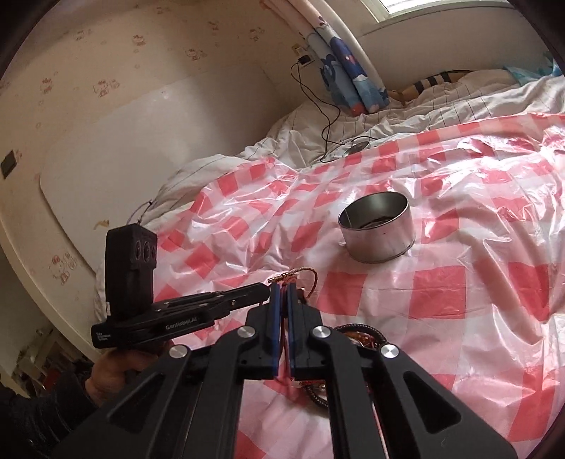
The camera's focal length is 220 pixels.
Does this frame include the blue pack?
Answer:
nope
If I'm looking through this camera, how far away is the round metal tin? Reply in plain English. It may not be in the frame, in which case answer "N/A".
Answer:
The camera is 230 millimeters from the round metal tin.
